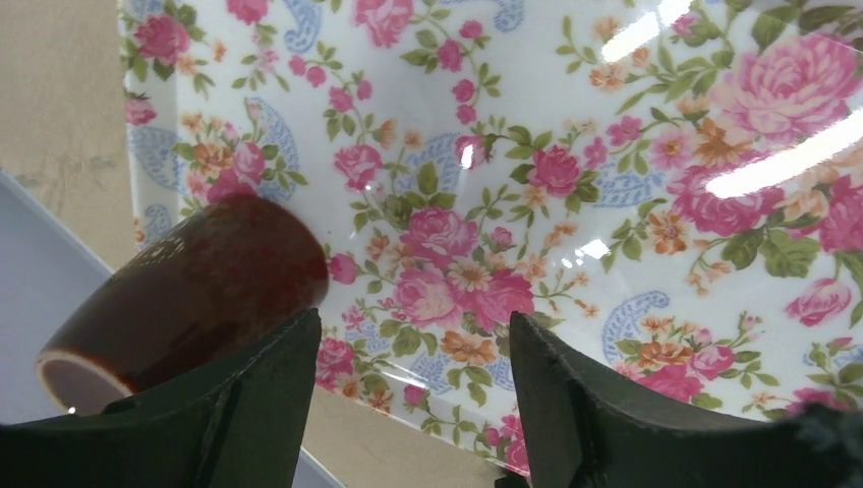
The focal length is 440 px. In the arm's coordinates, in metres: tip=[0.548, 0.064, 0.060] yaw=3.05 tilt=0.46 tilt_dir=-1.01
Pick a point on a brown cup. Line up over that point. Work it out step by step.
Brown cup: pixel (229, 275)
Spot straight below the gripper: (443, 267)
Error right in the image ~ -0.068 m
Error up in the image ~ 0.008 m
Image right, in the arm's axes = (cos(yaw), sin(yaw)) = (cos(3.05), sin(3.05)) = (-0.996, 0.091)
Image up, in the arm's axes = (-sin(yaw), cos(yaw)) = (-0.091, -0.996)
Move = error right * image right + error up * image up = -0.068 * (-0.996, 0.091) + 0.008 * (-0.091, -0.996) = (0.067, -0.014) m
Goal = tip + move = (0.548, 0.064) + (0.067, -0.014) = (0.615, 0.050) m
Length of the move = sqrt(0.067**2 + (-0.014)**2) = 0.068 m
Lined up before moving (within 0.02 m)? 0.068 >= 0.02, so no
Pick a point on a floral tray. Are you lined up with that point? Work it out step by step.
Floral tray: pixel (573, 162)
Spot straight below the gripper: (443, 267)
Error right in the image ~ 0.044 m
Error up in the image ~ 0.048 m
Image right, in the arm's axes = (cos(yaw), sin(yaw)) = (cos(3.05), sin(3.05)) = (-0.996, 0.091)
Image up, in the arm's axes = (-sin(yaw), cos(yaw)) = (-0.091, -0.996)
Move = error right * image right + error up * image up = 0.044 * (-0.996, 0.091) + 0.048 * (-0.091, -0.996) = (-0.048, -0.044) m
Goal = tip + move = (0.548, 0.064) + (-0.048, -0.044) = (0.500, 0.020) m
Length of the move = sqrt((-0.048)**2 + (-0.044)**2) = 0.065 m
Lined up (within 0.02 m)? 0.065 >= 0.02, so no
